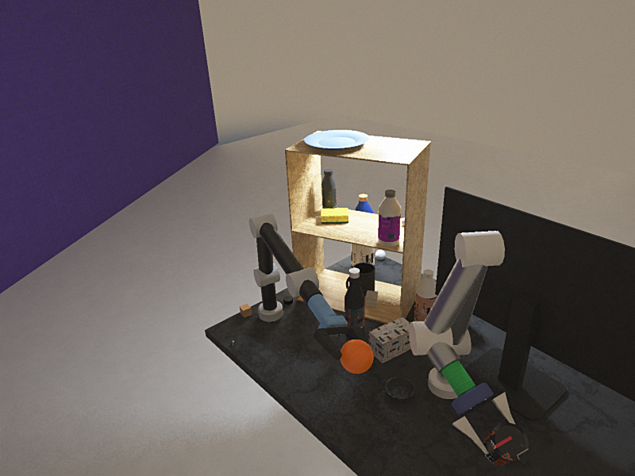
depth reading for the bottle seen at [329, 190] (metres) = 1.55
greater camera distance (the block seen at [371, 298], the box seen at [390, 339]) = block
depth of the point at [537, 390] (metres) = 1.21
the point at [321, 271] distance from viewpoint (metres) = 1.76
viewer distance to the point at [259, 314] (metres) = 1.53
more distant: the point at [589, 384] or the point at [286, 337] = point at [286, 337]
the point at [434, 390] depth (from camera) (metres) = 1.21
